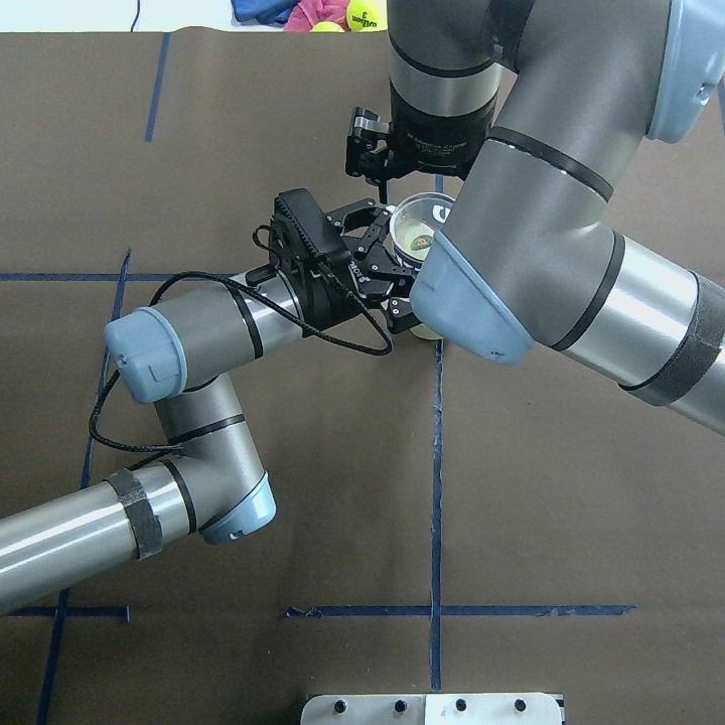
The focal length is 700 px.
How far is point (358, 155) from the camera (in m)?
0.56
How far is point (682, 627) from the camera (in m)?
0.76
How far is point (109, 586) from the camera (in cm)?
76.2
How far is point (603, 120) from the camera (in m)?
0.35
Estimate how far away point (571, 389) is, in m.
0.85
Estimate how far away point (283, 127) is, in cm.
97.8
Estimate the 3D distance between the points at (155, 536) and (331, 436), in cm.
24.3
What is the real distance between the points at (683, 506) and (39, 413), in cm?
75.4
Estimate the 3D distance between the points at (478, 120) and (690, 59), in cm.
17.5
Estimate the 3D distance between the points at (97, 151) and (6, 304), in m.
0.24
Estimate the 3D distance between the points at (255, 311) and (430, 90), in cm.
25.5
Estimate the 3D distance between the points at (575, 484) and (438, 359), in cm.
21.9
